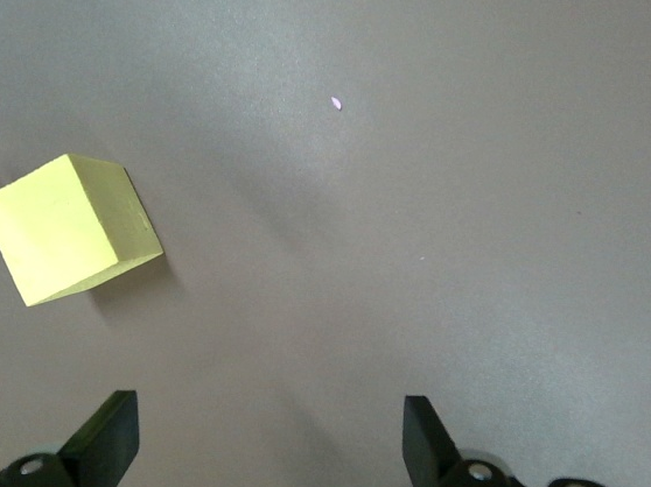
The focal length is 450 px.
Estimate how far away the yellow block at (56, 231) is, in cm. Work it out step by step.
Physical size ≈ 8.1 cm
Edges: (3, 257), (136, 193)
Size in pixels = √((136 − 3)² + (257 − 193)²) = 148 px
Distance from the camera = focal length × physical size ÷ size in pixels = 450 × 8.1 ÷ 148 = 24.6 cm
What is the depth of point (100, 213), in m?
0.239
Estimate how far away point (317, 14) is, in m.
0.269
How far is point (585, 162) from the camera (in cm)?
26.0
